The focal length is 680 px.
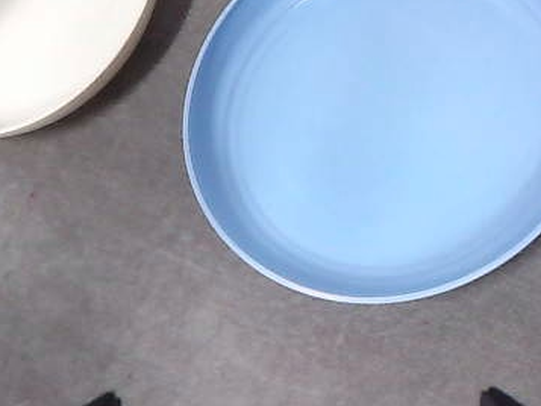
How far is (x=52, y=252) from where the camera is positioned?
15.31 inches

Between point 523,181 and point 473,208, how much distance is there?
2.5 cm

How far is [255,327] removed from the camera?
1.107ft

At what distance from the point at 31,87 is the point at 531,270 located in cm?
30.0

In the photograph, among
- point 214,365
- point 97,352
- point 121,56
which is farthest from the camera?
point 121,56

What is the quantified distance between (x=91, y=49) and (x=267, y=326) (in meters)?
0.200

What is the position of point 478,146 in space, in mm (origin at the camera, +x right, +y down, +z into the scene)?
(99, -27, 325)

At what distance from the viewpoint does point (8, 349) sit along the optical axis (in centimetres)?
37.7

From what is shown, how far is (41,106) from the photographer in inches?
16.11

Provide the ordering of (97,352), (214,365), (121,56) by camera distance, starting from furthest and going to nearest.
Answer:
1. (121,56)
2. (97,352)
3. (214,365)

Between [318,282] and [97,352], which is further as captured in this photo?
[97,352]

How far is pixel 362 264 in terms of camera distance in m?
0.323

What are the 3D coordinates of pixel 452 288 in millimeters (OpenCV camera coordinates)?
(85, 40, 313)

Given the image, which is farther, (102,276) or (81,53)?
(81,53)

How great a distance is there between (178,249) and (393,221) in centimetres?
11.6

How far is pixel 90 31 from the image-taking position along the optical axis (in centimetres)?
42.1

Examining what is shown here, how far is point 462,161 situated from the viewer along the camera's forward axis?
1.066 ft

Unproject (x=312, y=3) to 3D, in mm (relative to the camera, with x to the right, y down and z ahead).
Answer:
(23, -108, 379)

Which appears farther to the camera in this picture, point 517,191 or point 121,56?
point 121,56

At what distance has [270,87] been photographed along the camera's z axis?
0.372m

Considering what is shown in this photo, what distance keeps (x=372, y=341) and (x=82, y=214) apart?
18.0cm

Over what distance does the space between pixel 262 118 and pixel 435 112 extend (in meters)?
0.090

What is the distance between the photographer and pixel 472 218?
1.030 feet
